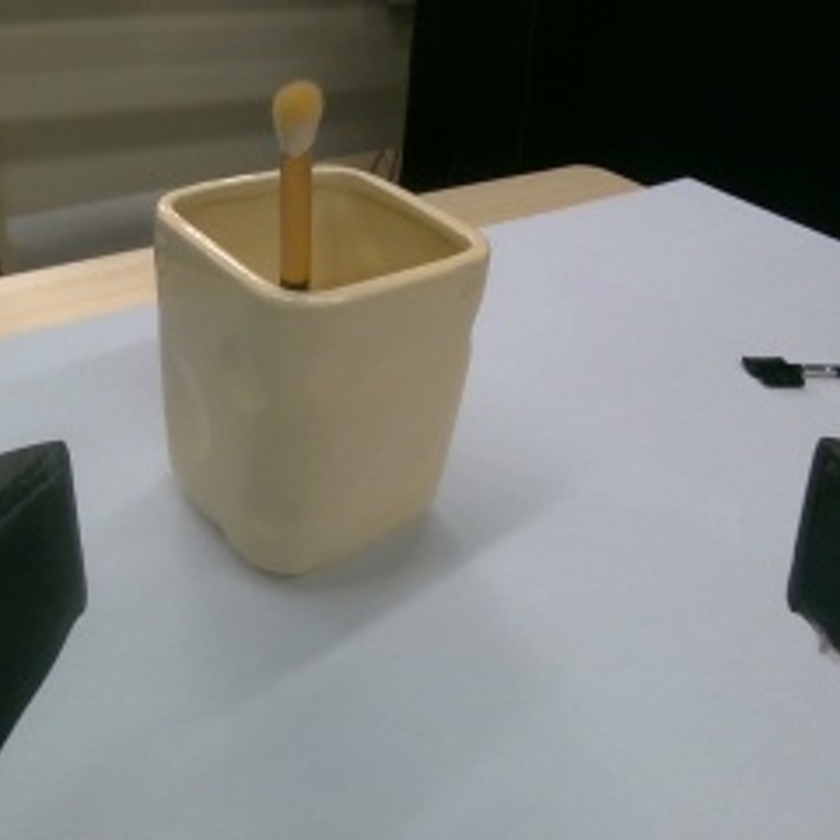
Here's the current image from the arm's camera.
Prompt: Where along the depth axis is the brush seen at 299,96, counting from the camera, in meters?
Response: around 0.156m

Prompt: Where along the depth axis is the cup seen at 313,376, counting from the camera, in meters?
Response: around 0.201m

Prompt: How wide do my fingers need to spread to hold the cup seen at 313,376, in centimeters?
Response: around 9.9cm

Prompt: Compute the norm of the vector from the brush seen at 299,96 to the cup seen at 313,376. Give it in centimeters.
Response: around 7.1cm

